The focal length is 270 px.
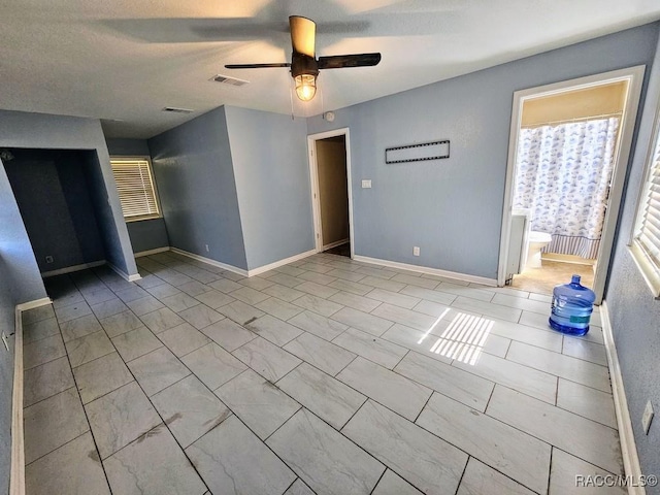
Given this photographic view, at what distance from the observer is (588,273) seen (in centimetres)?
330

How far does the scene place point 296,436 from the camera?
146cm

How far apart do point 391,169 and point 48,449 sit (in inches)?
154

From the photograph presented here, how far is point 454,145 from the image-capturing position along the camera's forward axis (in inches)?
121

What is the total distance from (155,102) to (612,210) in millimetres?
4792

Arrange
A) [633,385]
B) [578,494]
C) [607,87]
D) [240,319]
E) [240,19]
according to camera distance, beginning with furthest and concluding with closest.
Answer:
1. [607,87]
2. [240,319]
3. [240,19]
4. [633,385]
5. [578,494]

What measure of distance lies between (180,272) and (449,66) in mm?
4561

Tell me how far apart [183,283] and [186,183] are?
1890mm

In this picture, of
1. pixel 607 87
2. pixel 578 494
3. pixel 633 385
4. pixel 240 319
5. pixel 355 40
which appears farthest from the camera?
pixel 607 87

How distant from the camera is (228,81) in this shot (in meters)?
2.63

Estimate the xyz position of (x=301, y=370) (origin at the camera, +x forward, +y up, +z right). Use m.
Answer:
(1.95, -0.91, -0.21)

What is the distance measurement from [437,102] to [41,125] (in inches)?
188

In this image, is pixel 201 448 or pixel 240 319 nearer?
pixel 201 448

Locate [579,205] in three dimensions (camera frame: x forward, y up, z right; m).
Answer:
(3.53, 0.55, 3.31)

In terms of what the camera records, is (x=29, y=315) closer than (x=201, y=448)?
No

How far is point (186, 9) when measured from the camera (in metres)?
1.52

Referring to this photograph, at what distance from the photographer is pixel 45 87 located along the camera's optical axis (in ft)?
7.96

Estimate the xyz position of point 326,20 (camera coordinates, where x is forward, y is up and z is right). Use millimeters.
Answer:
(1723, 1475, -23)

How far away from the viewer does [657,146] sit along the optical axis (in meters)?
1.70

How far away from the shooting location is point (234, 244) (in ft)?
13.3

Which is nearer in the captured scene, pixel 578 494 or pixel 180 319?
pixel 578 494

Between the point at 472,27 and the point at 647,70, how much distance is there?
1.43 metres

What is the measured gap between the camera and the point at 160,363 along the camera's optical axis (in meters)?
2.12
